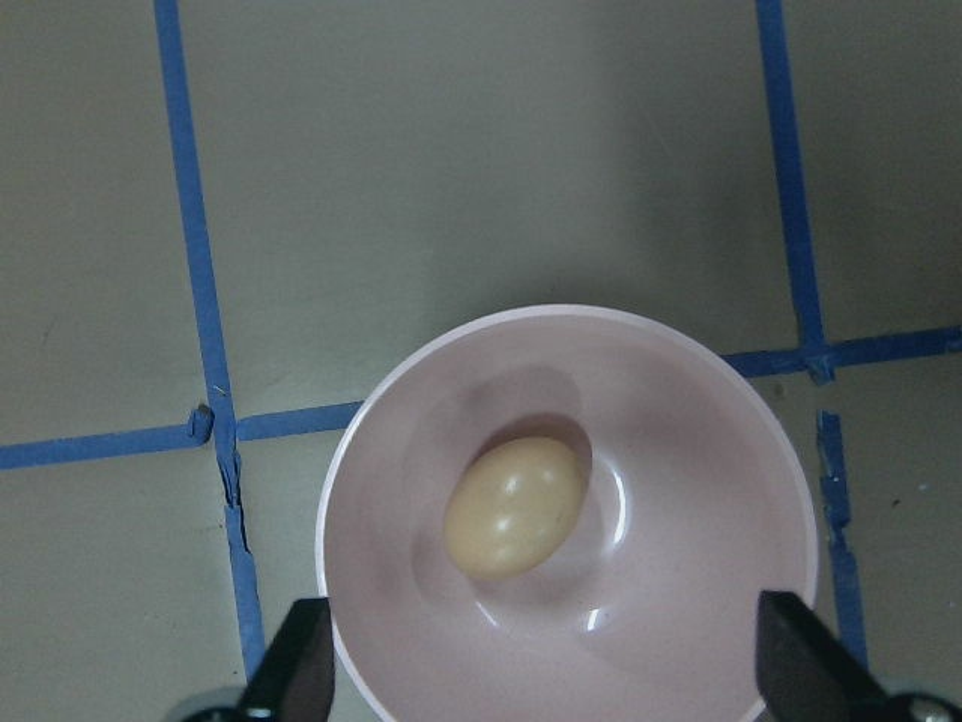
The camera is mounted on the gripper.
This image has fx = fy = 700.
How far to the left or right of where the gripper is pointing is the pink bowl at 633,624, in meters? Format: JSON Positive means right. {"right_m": 0.043}
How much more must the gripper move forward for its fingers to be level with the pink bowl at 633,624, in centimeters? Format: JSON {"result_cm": 9.4}
